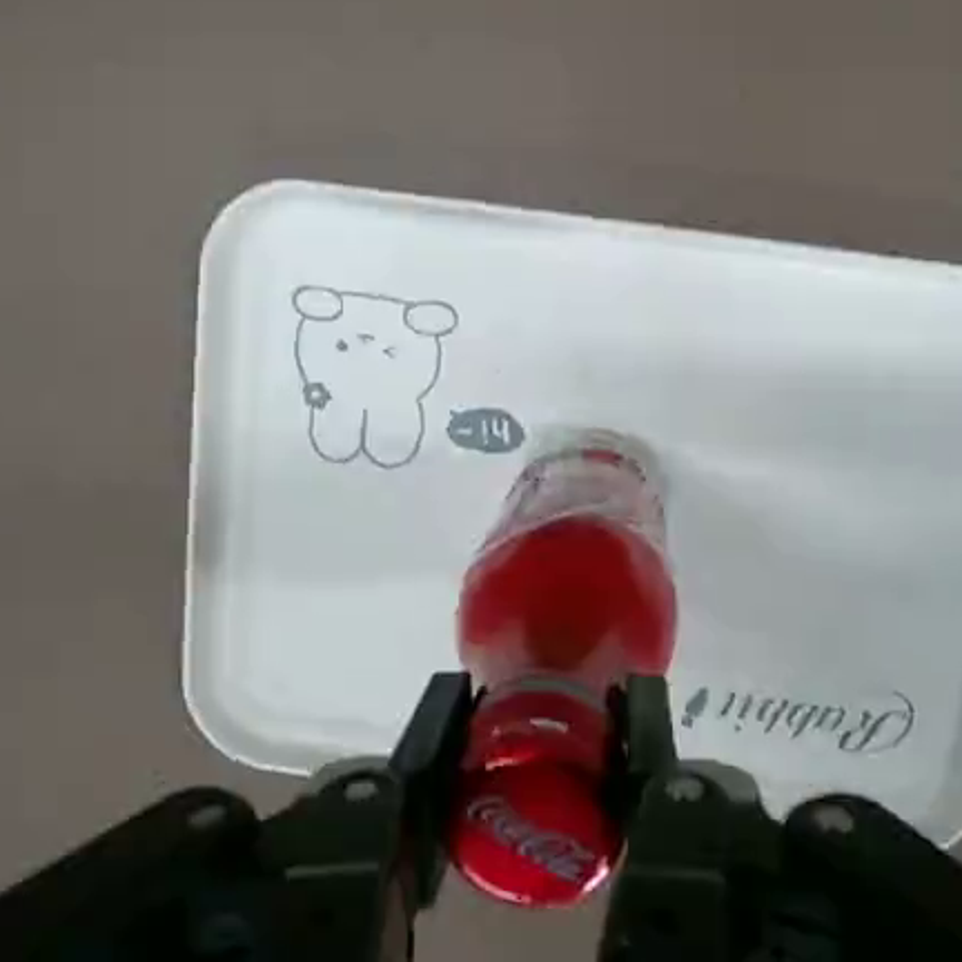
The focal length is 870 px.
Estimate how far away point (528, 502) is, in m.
0.24
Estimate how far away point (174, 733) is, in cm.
34.3
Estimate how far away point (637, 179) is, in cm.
29.8
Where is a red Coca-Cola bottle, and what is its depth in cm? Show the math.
Pixel: (571, 600)
Edges: (466, 665), (662, 672)
Apparent size = sqrt((662 - 466)^2 + (672 - 665)^2) = 196 px
Physical size: about 4.0 cm
Distance from the camera = focal length * physical size / apparent size = 870 * 4.0 / 196 = 17.8 cm
